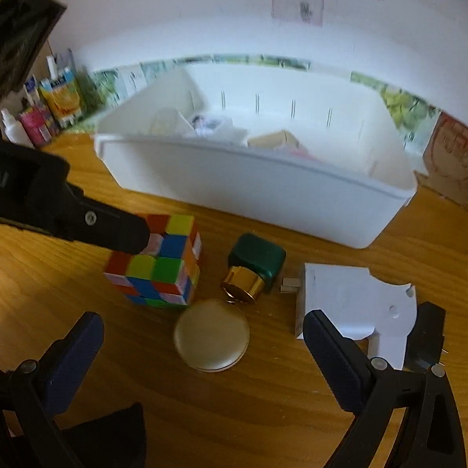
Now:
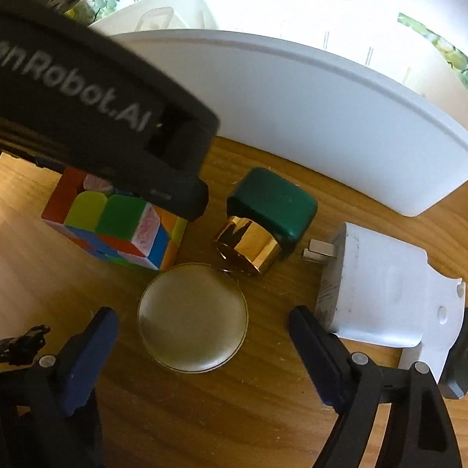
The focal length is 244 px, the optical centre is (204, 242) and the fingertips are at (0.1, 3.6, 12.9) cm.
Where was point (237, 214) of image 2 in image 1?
[235, 264]
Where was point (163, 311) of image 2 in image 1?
[189, 332]
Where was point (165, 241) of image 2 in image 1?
[189, 285]
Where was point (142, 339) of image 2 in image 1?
[177, 353]
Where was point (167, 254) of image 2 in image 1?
[190, 294]
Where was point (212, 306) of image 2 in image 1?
[223, 326]
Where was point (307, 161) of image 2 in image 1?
[283, 223]
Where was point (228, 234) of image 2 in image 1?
[231, 278]
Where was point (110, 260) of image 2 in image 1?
[145, 302]
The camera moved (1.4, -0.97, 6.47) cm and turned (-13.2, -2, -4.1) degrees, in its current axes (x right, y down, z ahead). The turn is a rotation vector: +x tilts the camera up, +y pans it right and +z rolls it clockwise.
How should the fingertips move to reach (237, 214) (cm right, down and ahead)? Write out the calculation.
Match in image 1: (235, 264)
Lens distortion: small
Without the rotation = (235, 264) rotated by (13.2, 2, 4.1) degrees = (244, 210)
Disparity in x = 244 − 237 = 7 px, too small to triangulate
Estimated depth ≈ 11.4 cm
Right of the camera = (x − centre x) × depth / focal length = (237 − 204) × 11.4 / 244 = 1.5 cm
Down from the camera = (y − centre y) × depth / focal length = (214 − 242) × 11.4 / 244 = -1.3 cm
From the fingertips = (right, down, depth) − fingertips = (1.5, -1.3, 11.4) − (0.1, 3.6, 12.9) = (1.4, -4.9, -1.5) cm
Would the fingertips close on that exact spot? no
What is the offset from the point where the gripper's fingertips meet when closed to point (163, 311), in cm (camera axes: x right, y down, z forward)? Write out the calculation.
Match in image 1: (189, 332)
Lens distortion: too large to triangulate
Estimated depth ≈ 11.6 cm
Right of the camera = (x − centre x) × depth / focal length = (163 − 204) × 11.6 / 244 = -1.9 cm
Down from the camera = (y − centre y) × depth / focal length = (311 − 242) × 11.6 / 244 = 3.3 cm
From the fingertips = (right, down, depth) − fingertips = (-1.9, 3.3, 11.6) − (0.1, 3.6, 12.9) = (-2.0, -0.3, -1.3) cm
Would the fingertips close on that exact spot? maybe
